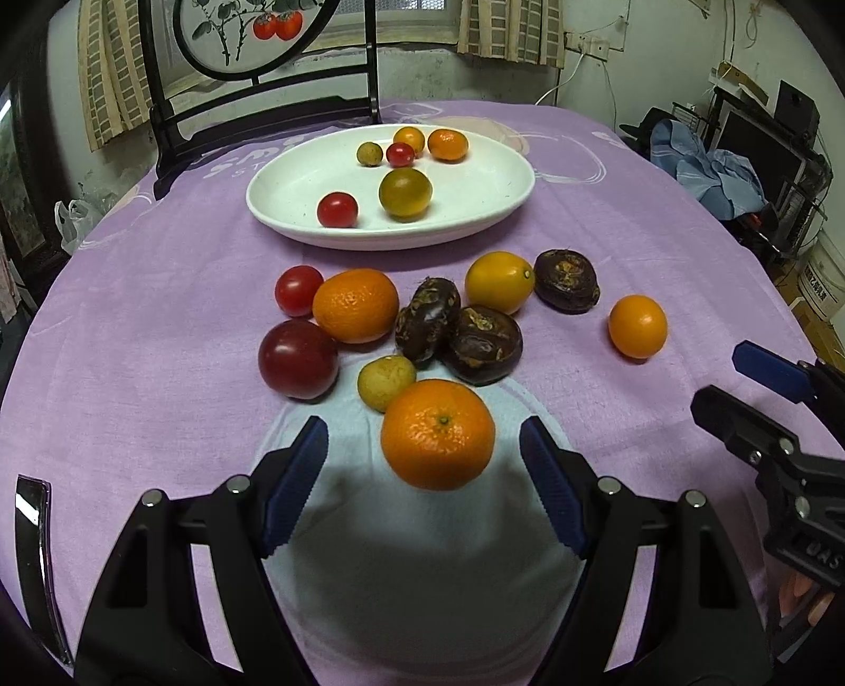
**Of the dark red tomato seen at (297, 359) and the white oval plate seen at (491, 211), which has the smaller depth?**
The dark red tomato.

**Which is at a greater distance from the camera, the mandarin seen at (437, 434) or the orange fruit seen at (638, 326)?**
The orange fruit.

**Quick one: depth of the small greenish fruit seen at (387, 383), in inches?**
Roughly 5.5 inches.

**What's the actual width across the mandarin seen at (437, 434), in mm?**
Roughly 43 millimeters.

